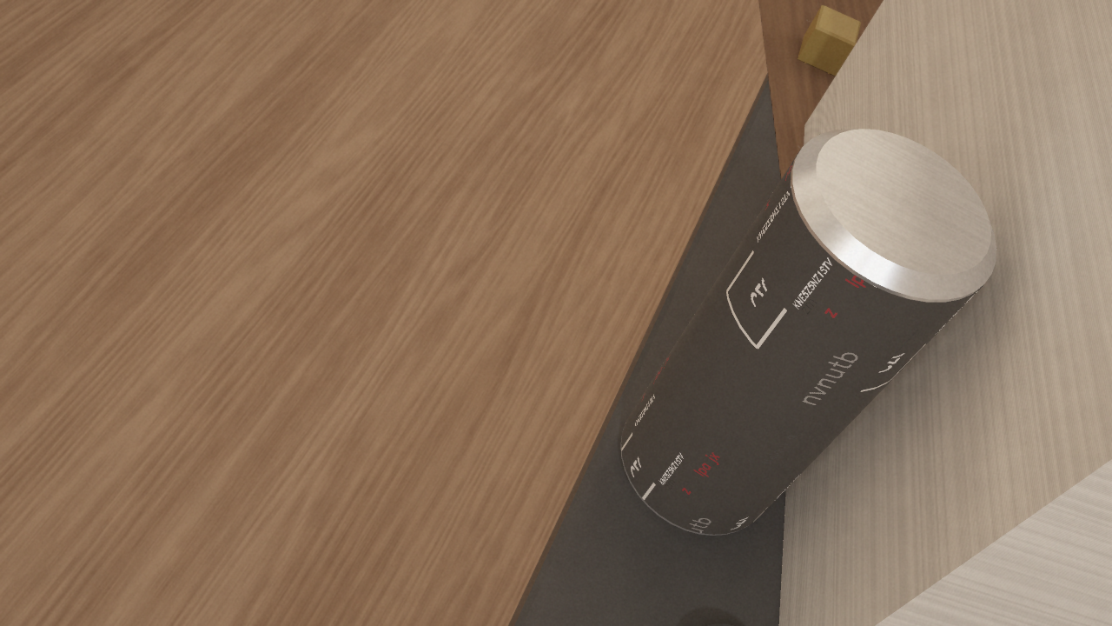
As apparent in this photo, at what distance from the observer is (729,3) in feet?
6.591

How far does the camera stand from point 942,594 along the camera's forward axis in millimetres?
250

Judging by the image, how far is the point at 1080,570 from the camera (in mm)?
231

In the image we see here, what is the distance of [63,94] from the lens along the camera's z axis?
1442 mm

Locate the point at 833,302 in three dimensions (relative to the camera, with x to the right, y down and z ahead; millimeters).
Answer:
(64, -2, 245)

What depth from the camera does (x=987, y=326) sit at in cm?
26.1

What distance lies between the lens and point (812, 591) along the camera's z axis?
1.019 ft

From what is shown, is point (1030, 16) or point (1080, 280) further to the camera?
point (1030, 16)

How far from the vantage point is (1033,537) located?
225 mm

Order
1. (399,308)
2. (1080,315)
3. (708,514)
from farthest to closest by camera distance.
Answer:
(399,308), (708,514), (1080,315)

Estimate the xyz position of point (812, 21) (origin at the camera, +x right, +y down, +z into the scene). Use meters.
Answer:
(0.122, -0.139, 0.508)

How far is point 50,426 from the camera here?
116.7 cm

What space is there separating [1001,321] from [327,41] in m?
1.524

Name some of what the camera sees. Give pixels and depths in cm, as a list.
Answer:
- cube (829, 40): 49.1 cm

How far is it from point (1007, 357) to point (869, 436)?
6.6 centimetres

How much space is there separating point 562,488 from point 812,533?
987 mm

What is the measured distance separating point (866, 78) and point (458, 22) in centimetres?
142.9

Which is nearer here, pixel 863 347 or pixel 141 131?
pixel 863 347
